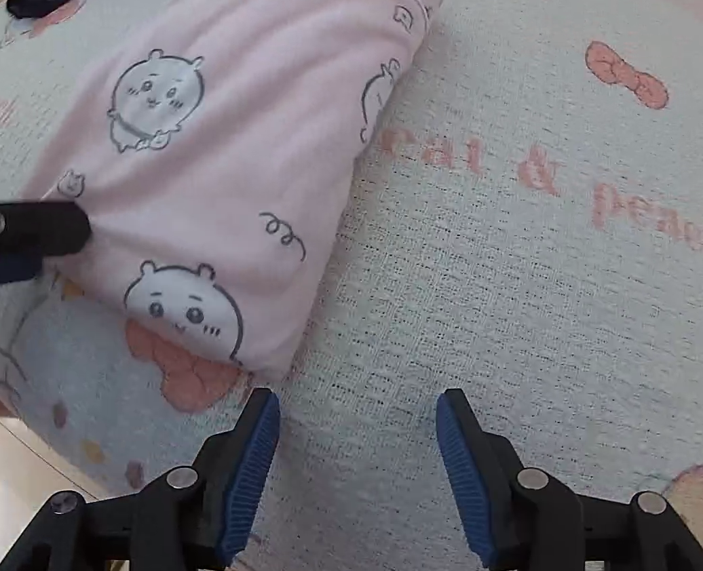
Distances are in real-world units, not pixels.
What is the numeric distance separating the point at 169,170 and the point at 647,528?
0.564 ft

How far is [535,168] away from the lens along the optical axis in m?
0.160

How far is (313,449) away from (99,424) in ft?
0.276

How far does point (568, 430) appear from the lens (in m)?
0.128

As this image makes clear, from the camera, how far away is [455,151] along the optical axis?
164 millimetres

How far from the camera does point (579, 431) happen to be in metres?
0.128

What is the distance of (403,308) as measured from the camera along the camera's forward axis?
0.477ft

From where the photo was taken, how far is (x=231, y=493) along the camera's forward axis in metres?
0.076

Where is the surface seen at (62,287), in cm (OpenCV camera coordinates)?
(-11.9, 0.0, 14.2)

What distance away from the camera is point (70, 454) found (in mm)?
131

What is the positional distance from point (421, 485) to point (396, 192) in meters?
0.108

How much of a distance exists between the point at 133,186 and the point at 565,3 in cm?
27.4

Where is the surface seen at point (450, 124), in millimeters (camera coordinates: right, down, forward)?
(43, -70, 168)

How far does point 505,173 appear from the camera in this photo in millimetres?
160

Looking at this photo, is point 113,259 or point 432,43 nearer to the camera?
point 113,259

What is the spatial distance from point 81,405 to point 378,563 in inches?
4.95

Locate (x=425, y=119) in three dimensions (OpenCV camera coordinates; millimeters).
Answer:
(32, -73, 170)

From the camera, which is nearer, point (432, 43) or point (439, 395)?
point (439, 395)

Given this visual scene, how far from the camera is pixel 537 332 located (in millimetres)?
139

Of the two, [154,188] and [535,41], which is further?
[535,41]

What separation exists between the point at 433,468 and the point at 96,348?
5.13 inches
